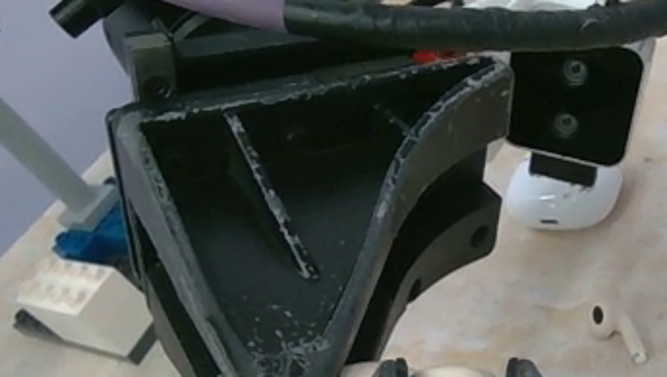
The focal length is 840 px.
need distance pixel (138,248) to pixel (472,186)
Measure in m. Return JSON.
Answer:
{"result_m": 0.093}
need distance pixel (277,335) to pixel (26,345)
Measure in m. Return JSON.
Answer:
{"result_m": 0.443}
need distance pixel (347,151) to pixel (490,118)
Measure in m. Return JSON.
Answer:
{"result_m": 0.043}
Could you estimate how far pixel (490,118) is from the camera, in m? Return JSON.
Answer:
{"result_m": 0.222}
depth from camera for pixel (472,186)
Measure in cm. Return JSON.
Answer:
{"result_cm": 24.4}
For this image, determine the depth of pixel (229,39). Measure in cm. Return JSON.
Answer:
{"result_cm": 21.1}
